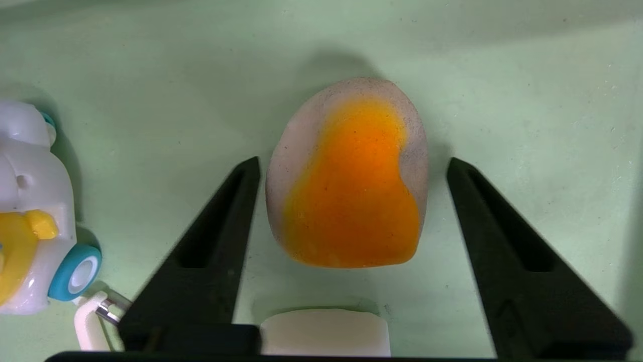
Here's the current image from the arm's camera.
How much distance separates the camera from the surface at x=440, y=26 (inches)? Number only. 4.5
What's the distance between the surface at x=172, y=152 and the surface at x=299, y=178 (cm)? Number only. 7.6
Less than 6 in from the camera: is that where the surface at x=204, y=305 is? Yes.
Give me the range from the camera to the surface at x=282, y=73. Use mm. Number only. 123
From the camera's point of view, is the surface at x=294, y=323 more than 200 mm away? No.
